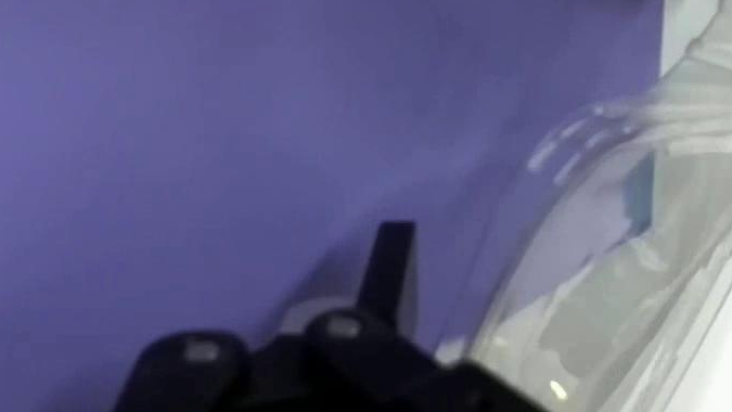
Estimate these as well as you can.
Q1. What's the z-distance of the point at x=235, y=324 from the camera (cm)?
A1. 16.1

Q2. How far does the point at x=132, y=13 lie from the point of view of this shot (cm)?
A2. 13.0

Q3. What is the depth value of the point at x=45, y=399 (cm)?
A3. 14.1

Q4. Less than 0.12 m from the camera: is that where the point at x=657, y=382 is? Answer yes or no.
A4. No.

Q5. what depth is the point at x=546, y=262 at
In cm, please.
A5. 22.2

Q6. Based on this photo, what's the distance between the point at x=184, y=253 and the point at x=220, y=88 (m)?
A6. 0.030

